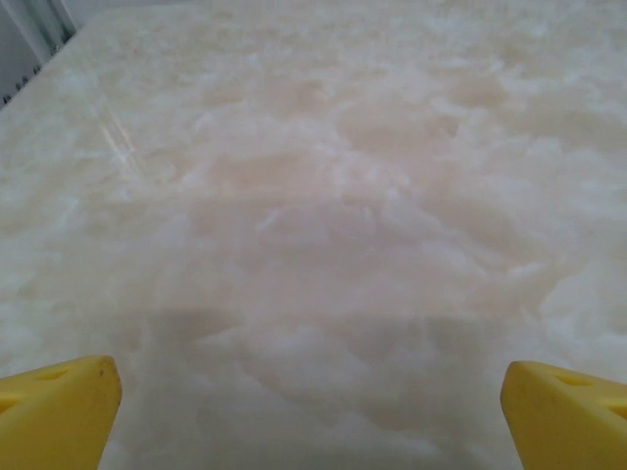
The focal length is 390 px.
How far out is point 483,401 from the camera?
13.0 cm

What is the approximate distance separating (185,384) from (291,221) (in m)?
0.087

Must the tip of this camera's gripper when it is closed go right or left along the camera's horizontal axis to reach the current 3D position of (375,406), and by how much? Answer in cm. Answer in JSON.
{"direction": "right", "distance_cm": 2.3}

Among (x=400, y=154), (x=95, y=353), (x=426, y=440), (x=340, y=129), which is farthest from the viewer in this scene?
(x=340, y=129)

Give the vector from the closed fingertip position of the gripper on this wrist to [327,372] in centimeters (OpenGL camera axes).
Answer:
(0.7, -1.6, -4.9)

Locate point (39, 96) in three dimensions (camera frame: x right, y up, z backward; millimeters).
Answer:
(-213, 113, -303)

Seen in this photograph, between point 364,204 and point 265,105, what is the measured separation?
0.113m

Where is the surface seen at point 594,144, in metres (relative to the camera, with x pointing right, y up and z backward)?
(0.154, 0.050, -0.204)

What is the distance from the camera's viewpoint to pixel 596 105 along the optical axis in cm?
22.4

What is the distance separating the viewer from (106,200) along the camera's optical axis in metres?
0.216

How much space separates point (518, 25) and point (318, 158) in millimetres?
209

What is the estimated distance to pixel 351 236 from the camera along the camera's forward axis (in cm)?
18.2

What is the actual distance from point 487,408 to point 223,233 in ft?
0.439

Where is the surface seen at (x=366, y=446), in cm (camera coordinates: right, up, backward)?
(2.0, -6.9, -12.6)

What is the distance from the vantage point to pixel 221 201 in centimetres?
20.6

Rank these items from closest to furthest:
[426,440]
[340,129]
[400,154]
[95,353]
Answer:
[426,440] → [95,353] → [400,154] → [340,129]

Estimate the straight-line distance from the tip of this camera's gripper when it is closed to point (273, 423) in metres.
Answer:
0.051

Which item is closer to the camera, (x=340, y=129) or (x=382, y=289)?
(x=382, y=289)

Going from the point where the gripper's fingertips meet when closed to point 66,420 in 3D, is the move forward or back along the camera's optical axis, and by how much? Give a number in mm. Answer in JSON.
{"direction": "back", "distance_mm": 18}

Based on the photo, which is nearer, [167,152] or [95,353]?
[95,353]

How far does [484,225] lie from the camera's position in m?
0.177

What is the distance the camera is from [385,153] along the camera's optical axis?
0.216 metres

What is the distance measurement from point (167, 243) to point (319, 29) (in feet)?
0.775

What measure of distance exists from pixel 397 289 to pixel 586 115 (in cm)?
16.5

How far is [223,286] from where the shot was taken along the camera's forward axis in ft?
0.563

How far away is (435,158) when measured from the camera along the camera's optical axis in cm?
21.0

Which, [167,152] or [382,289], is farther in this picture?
[167,152]
